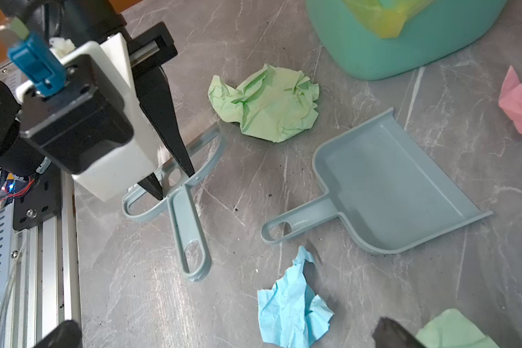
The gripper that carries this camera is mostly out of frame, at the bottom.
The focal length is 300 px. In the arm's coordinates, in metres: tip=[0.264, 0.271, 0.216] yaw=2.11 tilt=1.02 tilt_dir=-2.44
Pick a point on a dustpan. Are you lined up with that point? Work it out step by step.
Dustpan: at (395, 201)
Where the gripper would land if lowered straight down: (284, 342)
Error right in the picture ≈ 0.119 m
Error up in the picture ≈ 0.112 m
Picture right, in the arm's axes = (cos(yaw), sin(yaw)) = (cos(2.11), sin(2.11)) = (-0.513, 0.858)
Picture up, in the arm's axes = (-sin(yaw), cos(yaw)) = (-0.858, -0.513)
Move = error right × picture right + error up × picture up = 0.119 × (-0.513, 0.858) + 0.112 × (-0.858, -0.513) = (-0.157, 0.045) m
Goal = tip + move = (0.264, 0.271) + (-0.157, 0.045) = (0.107, 0.316) m
Length of the move = √((-0.157)² + 0.045²) = 0.163 m
Lined up (within 0.02 m)? 0.163 ≥ 0.02, so no
